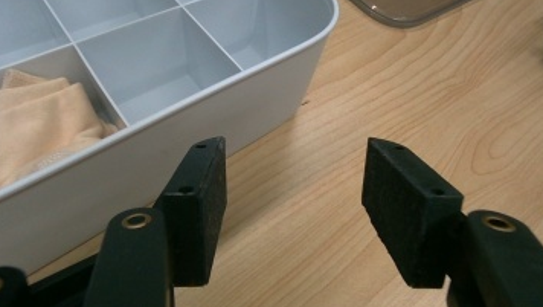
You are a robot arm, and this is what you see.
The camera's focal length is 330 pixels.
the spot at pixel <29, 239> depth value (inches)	5.1
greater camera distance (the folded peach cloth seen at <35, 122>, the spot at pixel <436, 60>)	spot at pixel <436, 60>
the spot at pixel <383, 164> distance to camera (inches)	3.5
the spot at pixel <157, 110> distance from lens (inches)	8.4
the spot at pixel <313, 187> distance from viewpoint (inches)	8.0
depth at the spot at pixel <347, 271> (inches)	7.1
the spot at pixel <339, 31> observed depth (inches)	11.1
